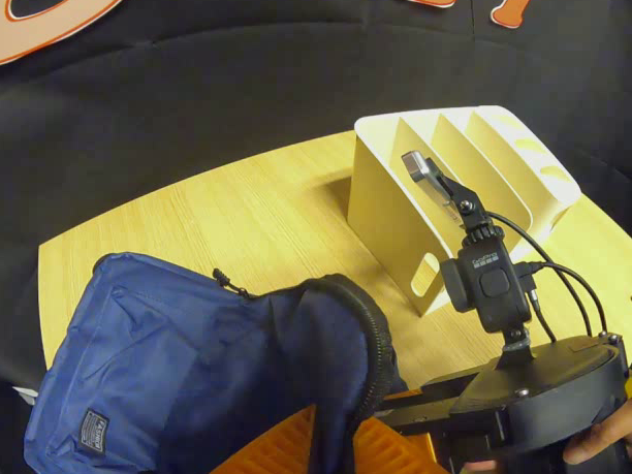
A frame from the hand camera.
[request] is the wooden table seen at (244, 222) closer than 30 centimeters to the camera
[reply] No.
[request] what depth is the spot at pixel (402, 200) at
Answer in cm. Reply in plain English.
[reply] The depth of the spot at pixel (402, 200) is 38.6 centimeters.
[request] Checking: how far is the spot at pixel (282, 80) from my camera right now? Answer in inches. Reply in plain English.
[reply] The distance between the lens and the spot at pixel (282, 80) is 21.1 inches.
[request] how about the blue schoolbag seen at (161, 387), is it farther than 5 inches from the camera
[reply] Yes.
